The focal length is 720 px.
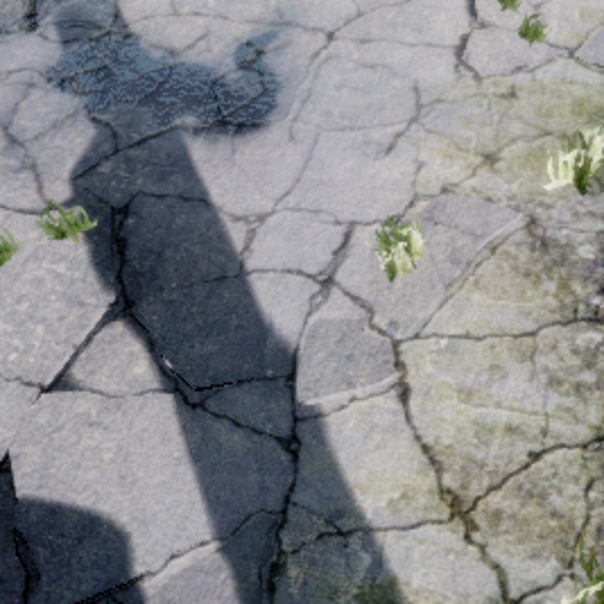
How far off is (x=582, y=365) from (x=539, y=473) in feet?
1.95

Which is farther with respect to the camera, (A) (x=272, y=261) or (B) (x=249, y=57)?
(B) (x=249, y=57)

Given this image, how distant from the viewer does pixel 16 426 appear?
3.82 meters

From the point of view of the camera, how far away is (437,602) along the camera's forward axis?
3.08m

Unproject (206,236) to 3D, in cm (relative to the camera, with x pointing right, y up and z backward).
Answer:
(-53, 39, -427)

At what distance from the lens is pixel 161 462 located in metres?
3.61

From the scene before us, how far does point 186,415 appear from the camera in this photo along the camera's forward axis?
3732 mm

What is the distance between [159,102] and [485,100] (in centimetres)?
215

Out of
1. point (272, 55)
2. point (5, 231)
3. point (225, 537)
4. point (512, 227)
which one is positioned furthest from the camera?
point (272, 55)

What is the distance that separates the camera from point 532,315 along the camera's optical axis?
3.64 meters

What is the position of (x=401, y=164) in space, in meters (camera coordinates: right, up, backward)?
(0.61, 0.83, -4.28)

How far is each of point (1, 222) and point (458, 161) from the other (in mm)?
2759

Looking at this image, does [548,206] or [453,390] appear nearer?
[453,390]

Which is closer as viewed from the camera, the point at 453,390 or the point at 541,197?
the point at 453,390

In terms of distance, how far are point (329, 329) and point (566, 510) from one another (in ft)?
4.75

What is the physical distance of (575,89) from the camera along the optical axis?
4.33 metres

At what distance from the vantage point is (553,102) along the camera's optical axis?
170 inches

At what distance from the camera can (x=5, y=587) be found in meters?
3.43

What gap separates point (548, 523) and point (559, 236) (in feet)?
5.06

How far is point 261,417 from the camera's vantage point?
365cm

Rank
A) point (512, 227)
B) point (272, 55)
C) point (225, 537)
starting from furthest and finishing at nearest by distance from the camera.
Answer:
point (272, 55) > point (512, 227) > point (225, 537)

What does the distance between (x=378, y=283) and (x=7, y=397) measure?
202cm

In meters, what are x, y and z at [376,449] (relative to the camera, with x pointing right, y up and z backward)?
(0.37, -0.69, -3.46)
